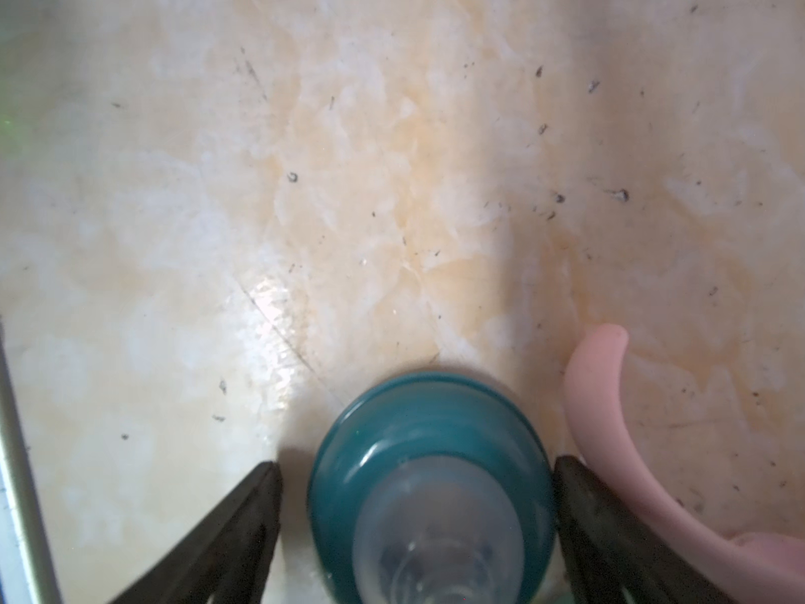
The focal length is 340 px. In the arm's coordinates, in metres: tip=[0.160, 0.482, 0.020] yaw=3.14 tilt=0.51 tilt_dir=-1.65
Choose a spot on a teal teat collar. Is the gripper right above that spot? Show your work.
Teal teat collar: at (427, 413)
Where the gripper would land: (414, 490)
Error right in the picture: about 0.002 m
Error up in the picture: about 0.024 m
Picture right, in the arm's axes = (cos(yaw), sin(yaw)) = (cos(3.14), sin(3.14)) = (-1.000, 0.002)
Picture up, in the arm's axes = (-sin(yaw), cos(yaw)) = (-0.002, -1.000)
Move = error right * picture right + error up * picture up = 0.002 * (-1.000, 0.002) + 0.024 * (-0.002, -1.000) = (-0.002, -0.024) m
New position = tip + move = (0.160, 0.482) + (-0.002, -0.024) = (0.158, 0.458) m
Distance to move = sqrt((-0.002)^2 + (-0.024)^2) = 0.024 m
Lined up (within 0.02 m)? 0.024 >= 0.02, so no
